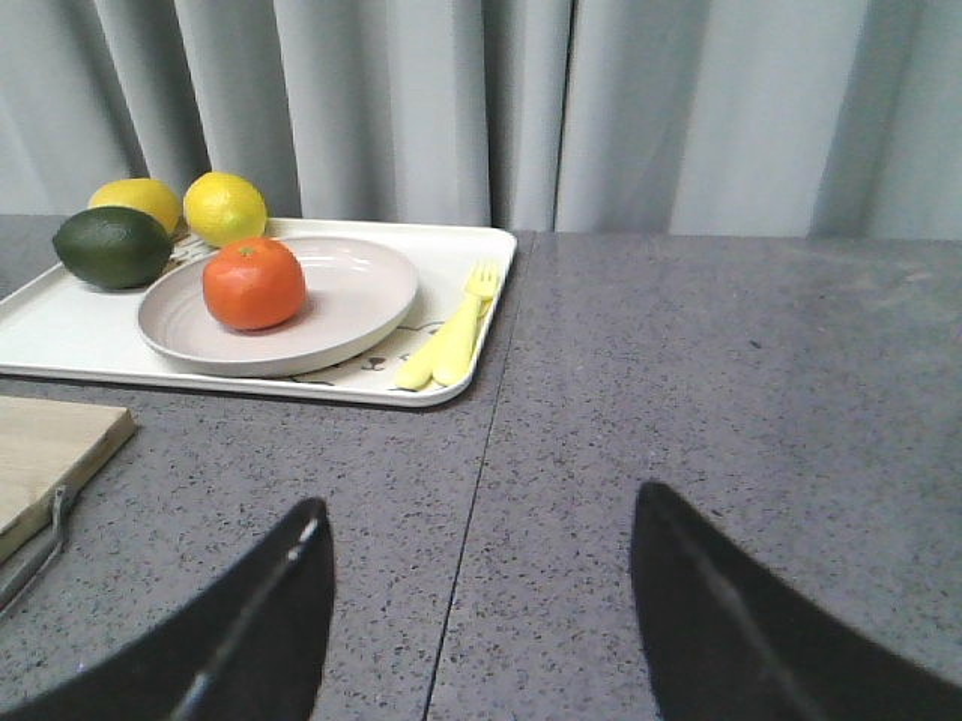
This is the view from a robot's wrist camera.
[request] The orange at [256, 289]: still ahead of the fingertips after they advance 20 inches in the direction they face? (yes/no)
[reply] no
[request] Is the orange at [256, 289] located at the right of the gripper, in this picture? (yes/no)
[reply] no
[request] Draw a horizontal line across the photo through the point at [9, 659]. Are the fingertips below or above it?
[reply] above
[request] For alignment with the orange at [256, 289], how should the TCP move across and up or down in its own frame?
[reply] 6.1 inches to the left, 2.8 inches down
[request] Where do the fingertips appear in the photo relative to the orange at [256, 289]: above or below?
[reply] below
